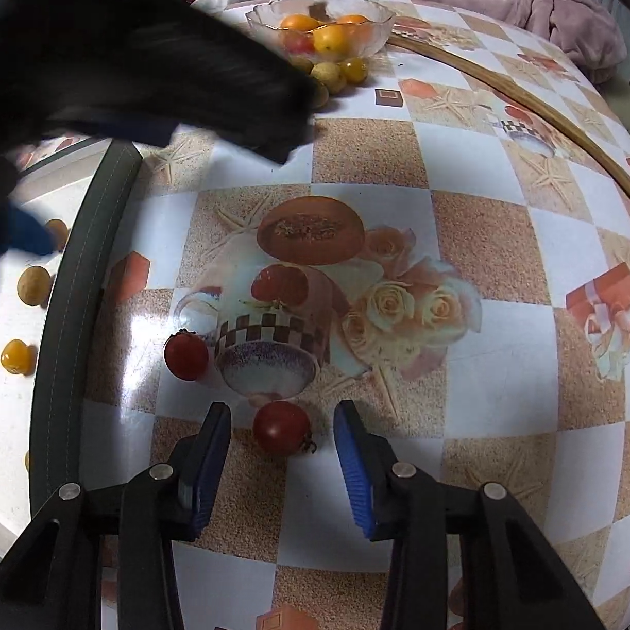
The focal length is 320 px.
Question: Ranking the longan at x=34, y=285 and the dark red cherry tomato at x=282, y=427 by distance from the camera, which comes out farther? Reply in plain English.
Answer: The longan is further away.

